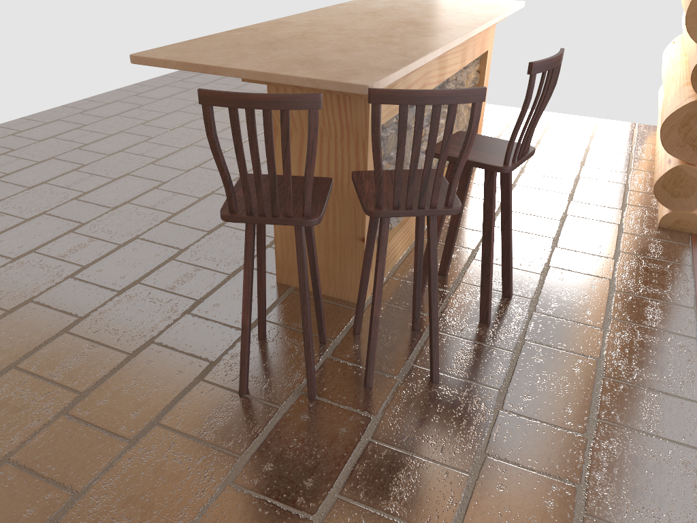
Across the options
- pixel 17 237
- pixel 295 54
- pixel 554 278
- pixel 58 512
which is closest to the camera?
pixel 58 512

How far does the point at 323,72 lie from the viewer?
2488 millimetres

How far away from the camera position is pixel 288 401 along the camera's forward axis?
2.60 m

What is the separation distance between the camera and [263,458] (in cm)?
232

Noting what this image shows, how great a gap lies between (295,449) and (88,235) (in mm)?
2319

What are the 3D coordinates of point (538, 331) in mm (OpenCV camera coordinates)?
(969, 355, 3075)

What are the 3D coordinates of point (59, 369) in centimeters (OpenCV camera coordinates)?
(-132, 49, 275)

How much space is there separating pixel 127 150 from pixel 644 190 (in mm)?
4322

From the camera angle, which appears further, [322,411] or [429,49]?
[429,49]

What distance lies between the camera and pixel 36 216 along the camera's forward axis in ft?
13.6

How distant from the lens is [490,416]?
100 inches

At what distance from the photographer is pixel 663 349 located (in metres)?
2.97

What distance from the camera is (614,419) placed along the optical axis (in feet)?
8.33

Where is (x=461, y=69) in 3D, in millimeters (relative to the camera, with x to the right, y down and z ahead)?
(801, -1367, 4291)

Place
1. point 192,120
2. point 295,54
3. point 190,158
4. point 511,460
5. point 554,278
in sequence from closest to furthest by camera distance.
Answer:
point 511,460 → point 295,54 → point 554,278 → point 190,158 → point 192,120

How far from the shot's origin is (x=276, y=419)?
2.50m

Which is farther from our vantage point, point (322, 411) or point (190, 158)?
point (190, 158)

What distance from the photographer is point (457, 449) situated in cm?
238

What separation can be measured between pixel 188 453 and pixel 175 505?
9.5 inches

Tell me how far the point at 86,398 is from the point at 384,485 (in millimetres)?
1331

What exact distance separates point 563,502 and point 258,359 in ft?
4.68

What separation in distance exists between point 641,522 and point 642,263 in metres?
2.00
